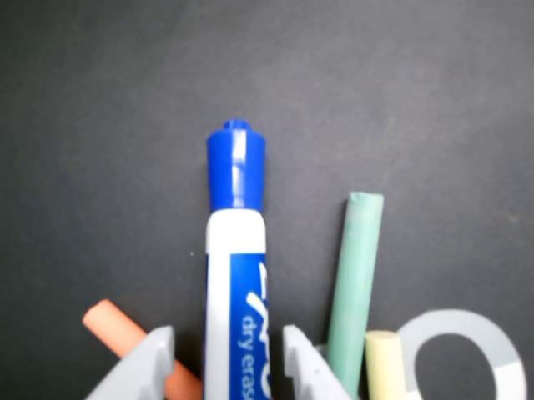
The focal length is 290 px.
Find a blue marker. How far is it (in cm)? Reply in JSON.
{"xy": [236, 356], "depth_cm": 6.8}
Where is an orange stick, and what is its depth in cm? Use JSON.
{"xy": [104, 320], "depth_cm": 9.0}
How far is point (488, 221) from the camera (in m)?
0.084
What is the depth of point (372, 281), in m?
0.087
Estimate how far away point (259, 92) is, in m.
0.098
